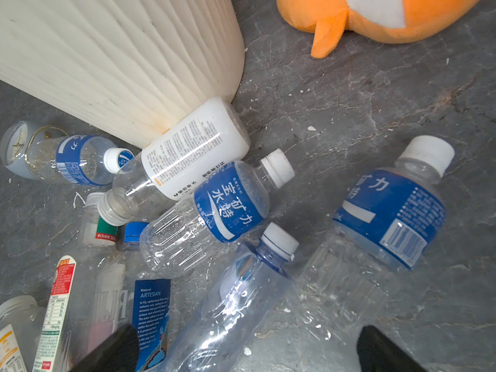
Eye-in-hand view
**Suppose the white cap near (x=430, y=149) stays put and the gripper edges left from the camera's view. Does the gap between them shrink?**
no

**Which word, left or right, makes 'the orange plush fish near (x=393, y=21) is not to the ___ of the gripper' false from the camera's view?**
right

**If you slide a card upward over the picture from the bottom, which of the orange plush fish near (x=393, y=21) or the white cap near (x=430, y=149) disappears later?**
the orange plush fish

